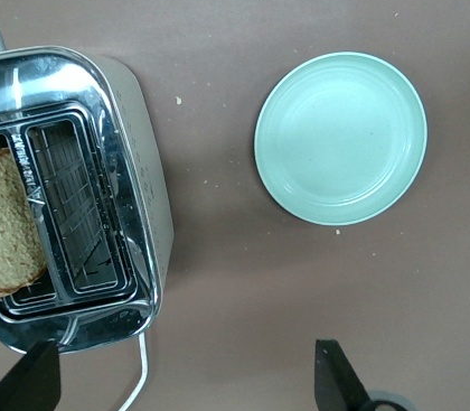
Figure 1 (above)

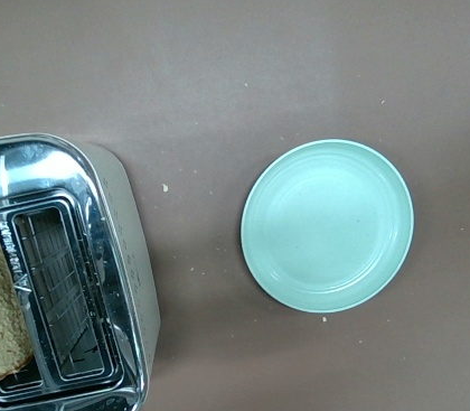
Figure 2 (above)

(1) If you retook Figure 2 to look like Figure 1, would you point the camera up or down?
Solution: down
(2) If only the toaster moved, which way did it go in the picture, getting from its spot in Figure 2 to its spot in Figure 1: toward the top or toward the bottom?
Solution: toward the top
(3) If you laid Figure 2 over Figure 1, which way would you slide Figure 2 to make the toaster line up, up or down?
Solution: up
